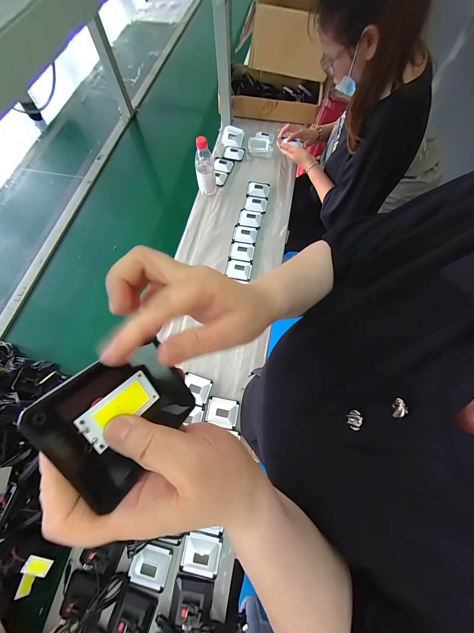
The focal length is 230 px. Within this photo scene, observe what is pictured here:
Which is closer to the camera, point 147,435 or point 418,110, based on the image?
point 147,435

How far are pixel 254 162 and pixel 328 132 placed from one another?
0.302 meters

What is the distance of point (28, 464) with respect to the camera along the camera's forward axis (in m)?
0.517

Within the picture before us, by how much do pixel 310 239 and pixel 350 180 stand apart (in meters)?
0.330

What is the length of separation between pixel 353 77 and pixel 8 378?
1.215m

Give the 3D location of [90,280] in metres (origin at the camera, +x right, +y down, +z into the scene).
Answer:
(-0.504, -0.125, 0.800)

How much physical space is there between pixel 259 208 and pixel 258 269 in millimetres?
250

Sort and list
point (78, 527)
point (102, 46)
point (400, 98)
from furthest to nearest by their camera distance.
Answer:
point (102, 46), point (400, 98), point (78, 527)

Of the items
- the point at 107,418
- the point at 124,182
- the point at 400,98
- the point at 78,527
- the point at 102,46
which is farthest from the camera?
the point at 124,182

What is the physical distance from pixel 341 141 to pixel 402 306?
776mm

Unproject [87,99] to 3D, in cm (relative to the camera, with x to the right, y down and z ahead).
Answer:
(-76.3, -110.5, 118.2)

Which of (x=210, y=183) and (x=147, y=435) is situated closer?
(x=147, y=435)

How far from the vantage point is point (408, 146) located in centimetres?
65.0

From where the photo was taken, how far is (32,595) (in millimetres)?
488

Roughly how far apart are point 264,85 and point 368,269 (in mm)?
1333

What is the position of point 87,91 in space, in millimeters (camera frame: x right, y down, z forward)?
(-736, -1112, 1148)

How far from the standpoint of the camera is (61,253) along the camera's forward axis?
777 millimetres

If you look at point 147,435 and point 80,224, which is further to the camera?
point 80,224

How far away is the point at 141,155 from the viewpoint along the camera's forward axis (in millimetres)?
1248

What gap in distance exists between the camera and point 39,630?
46.2 cm

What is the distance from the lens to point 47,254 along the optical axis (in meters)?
0.768

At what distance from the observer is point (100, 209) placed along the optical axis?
2.922ft

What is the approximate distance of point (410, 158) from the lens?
0.679 meters
